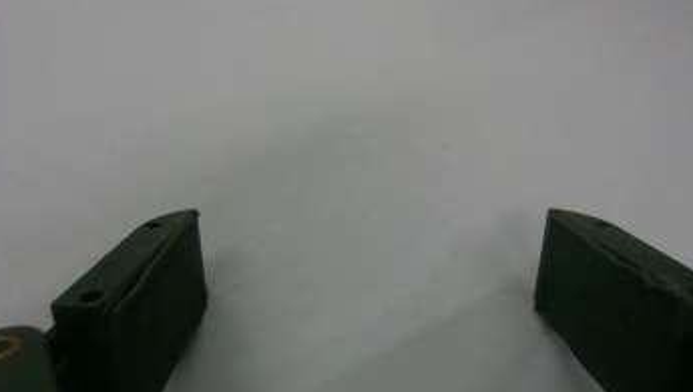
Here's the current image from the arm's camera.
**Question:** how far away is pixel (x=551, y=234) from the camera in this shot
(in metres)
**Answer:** 0.086 metres

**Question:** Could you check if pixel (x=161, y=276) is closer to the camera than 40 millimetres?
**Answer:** Nope

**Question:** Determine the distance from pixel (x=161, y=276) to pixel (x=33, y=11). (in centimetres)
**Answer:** 13.3 centimetres

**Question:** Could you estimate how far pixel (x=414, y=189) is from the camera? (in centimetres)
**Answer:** 11.9 centimetres

